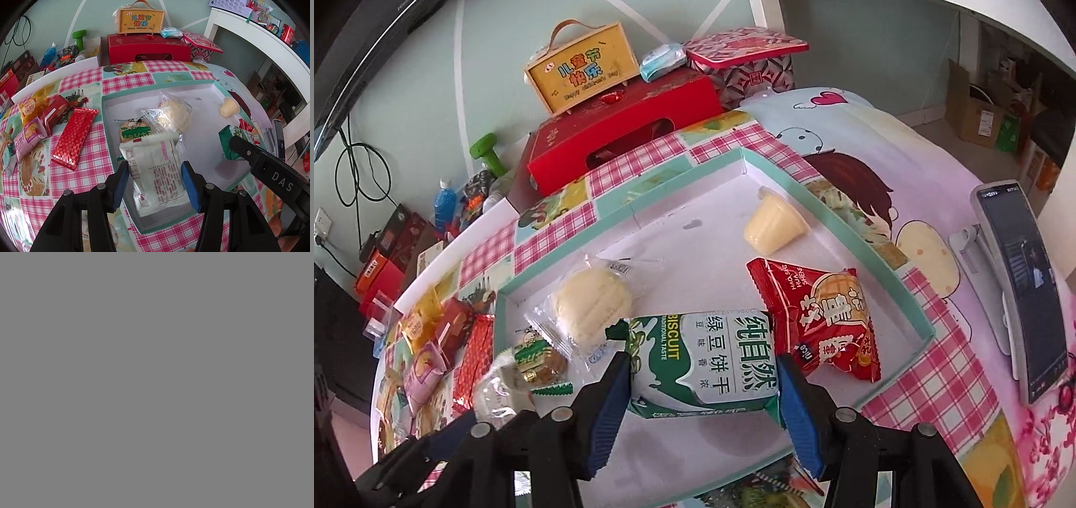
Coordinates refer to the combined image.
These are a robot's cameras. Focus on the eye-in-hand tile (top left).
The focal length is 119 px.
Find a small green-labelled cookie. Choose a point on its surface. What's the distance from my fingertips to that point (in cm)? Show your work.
Where the fingertips would meet: at (154, 164), depth ≈ 13.1 cm
Small green-labelled cookie: at (134, 132), depth ≈ 17.8 cm
Ahead = object depth - fingertip depth = 17.8 - 13.1 = 4.7 cm
Right of the fingertips ≈ -3.0 cm
Down from the fingertips ≈ -3.7 cm
Distance = √(ahead² + right² + down²) = √(4.7² + (-3.0)² + (-3.7)²) = 6.7 cm
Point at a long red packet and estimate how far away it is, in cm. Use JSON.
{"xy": [75, 135], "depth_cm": 17.7}
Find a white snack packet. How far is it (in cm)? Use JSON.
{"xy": [155, 174], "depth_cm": 9.8}
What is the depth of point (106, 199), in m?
0.066
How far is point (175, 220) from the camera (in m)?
0.120
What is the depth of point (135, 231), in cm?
12.6
